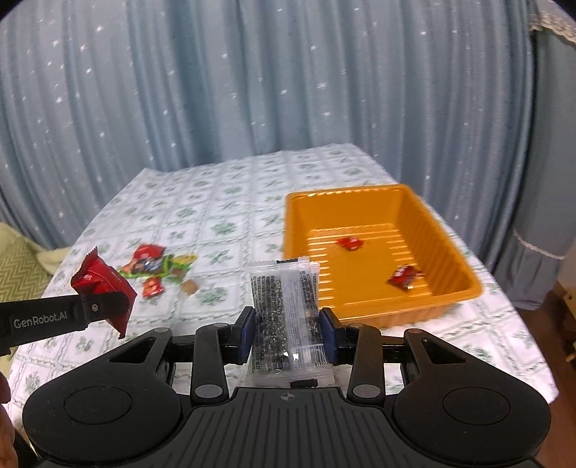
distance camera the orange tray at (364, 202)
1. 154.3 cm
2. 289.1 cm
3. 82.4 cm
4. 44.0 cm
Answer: 4
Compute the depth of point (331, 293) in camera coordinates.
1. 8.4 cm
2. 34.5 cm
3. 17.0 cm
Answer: 2
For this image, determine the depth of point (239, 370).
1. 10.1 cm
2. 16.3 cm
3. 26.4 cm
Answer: 3
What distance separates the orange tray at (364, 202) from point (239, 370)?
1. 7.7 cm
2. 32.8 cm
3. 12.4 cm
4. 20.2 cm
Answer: 2
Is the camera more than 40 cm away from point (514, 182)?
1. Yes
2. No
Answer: 1
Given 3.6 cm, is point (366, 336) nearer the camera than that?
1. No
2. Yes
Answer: 1
